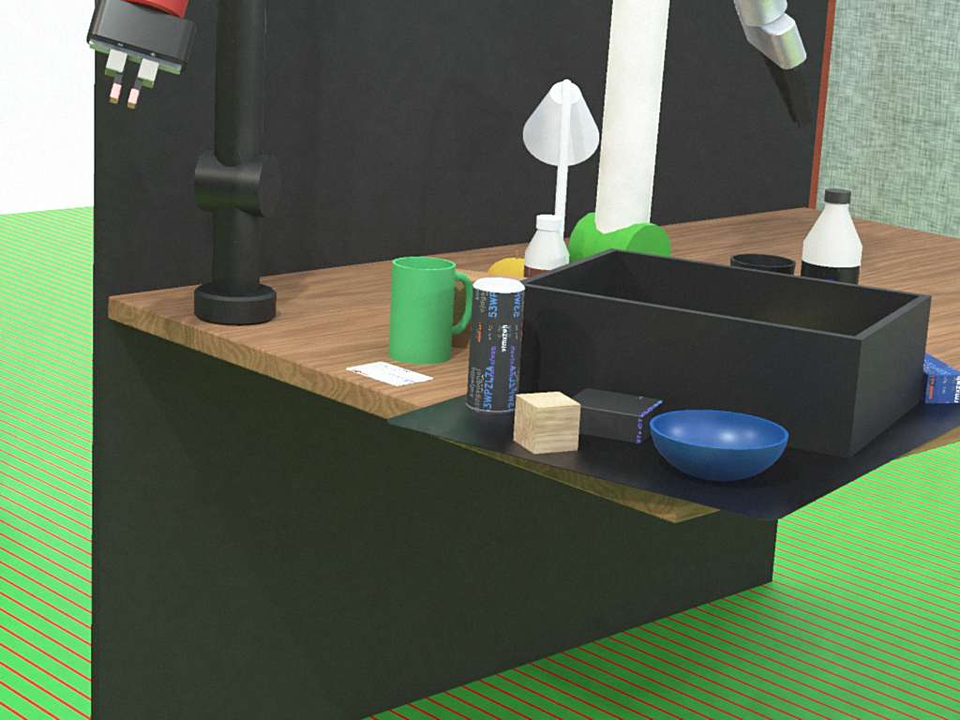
Q1. Any idea how far the bowl at 717,435 is from the card at 389,373 (meters)? A rough figure will do.
A1. 0.4 m

Q2. Any idea how far the cube at 547,422 is from the box at 617,415 (meters)? A rough figure will do.
A2. 0.1 m

Q3. Any idea how far the spot at pixel 457,278 is from the spot at pixel 885,391 (meters)? A rough figure will do.
A3. 0.5 m

Q4. Any idea how far the spot at pixel 63,547 is from the spot at pixel 901,297 (meters)? A rough figure will do.
A4. 1.9 m

Q5. Any idea how far the spot at pixel 932,364 is from the spot at pixel 681,702 (meters)? A rough figure will do.
A5. 1.0 m

Q6. in the picture how much farther away the spot at pixel 63,547 is than the cube at 547,422
Answer in meters. A rough figure will do.
A6. 1.7 m

Q7. Is the spot at pixel 457,278 in front of the box at 617,415, as seen from the camera? True or false?
A7. false

Q8. whats closer to the camera the bowl at 717,435 or the spot at pixel 681,702
A8. the bowl at 717,435

